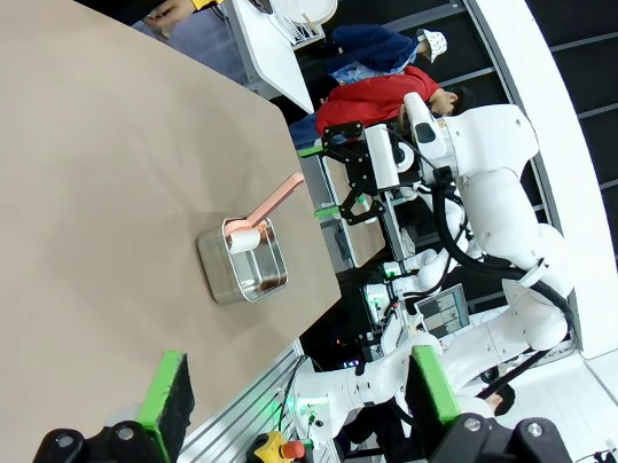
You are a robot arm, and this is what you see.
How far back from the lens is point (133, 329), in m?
0.419 m.
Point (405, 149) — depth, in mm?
512 mm.
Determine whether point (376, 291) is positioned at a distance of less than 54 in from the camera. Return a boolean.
False
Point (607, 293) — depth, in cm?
366.9 cm.
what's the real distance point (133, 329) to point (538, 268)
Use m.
0.561 m.
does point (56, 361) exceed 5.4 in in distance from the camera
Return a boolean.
True
